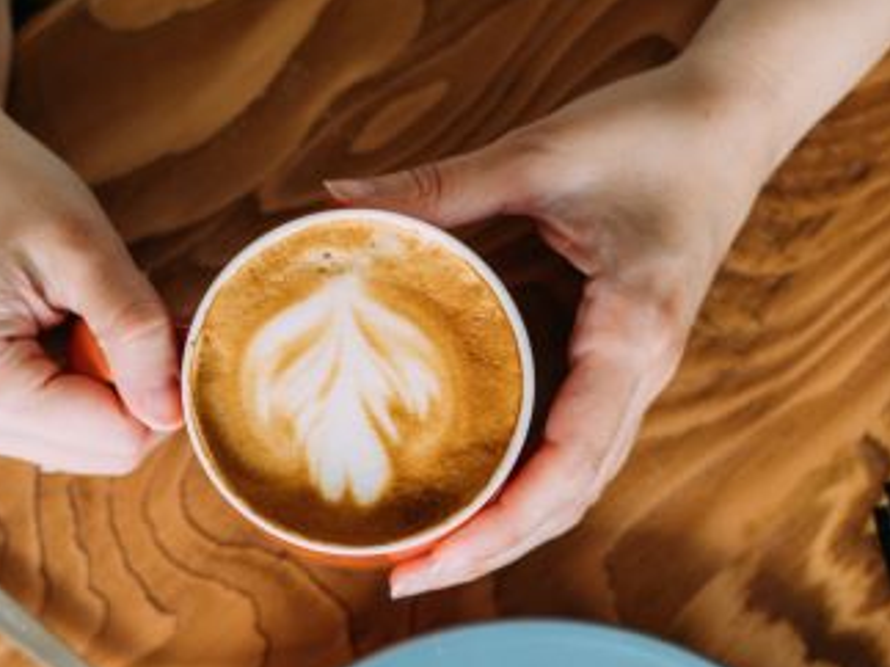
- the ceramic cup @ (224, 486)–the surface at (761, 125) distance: 177 mm
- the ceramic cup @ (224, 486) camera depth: 549 mm
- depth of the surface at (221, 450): 558 mm
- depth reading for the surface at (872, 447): 632 mm
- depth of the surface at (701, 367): 638 mm
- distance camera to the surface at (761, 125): 611 mm
